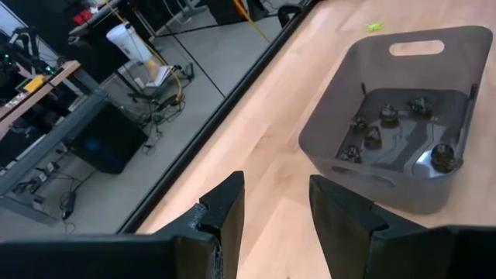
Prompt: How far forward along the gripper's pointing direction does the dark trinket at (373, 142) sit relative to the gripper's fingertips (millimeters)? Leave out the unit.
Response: 200

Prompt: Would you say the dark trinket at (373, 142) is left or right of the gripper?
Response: right

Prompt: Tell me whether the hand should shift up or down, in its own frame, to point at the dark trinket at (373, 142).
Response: down

